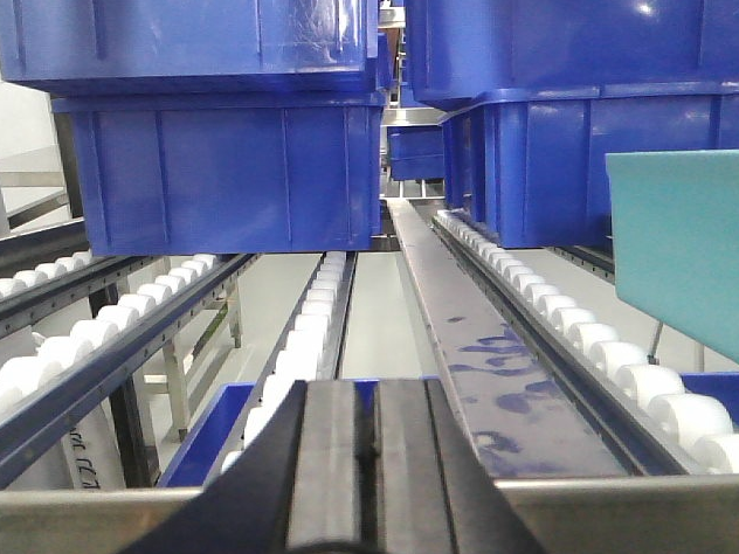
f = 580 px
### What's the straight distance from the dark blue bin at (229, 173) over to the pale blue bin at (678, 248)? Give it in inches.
17.2 inches.

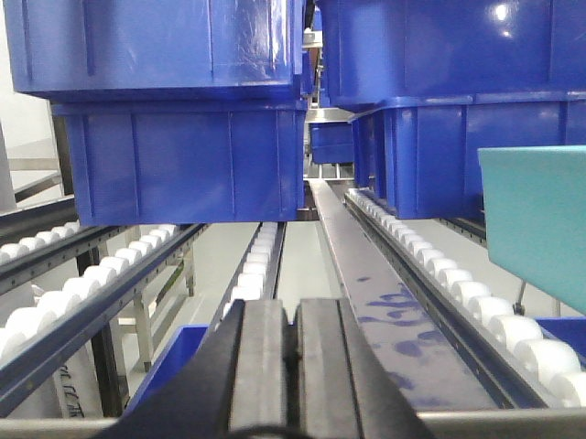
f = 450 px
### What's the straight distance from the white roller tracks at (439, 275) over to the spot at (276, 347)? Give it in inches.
13.2 inches.

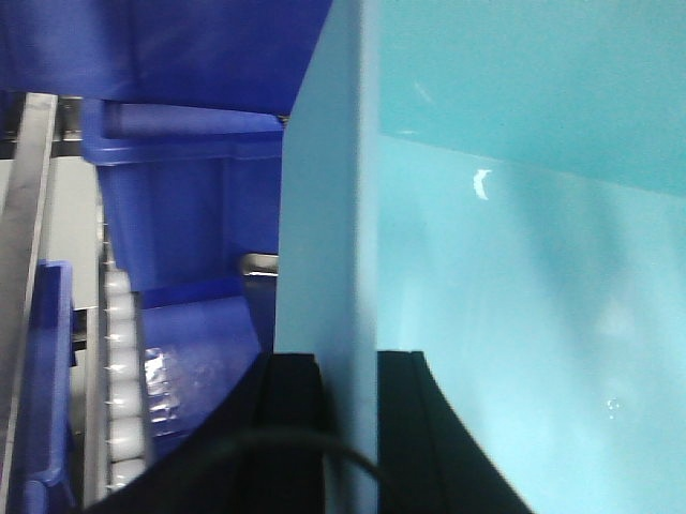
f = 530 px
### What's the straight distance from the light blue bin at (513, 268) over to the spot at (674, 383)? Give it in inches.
3.7 inches.

